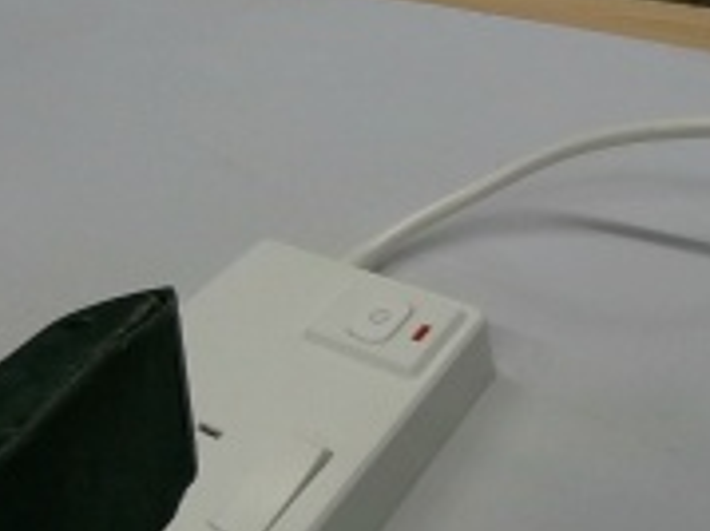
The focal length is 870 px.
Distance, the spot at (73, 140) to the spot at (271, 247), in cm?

17.2 cm

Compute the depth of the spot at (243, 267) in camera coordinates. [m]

0.278 m

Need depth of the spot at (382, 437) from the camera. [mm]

214 mm

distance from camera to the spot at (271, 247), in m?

0.284 m

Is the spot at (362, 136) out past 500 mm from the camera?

no

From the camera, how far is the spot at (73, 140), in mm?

416 mm

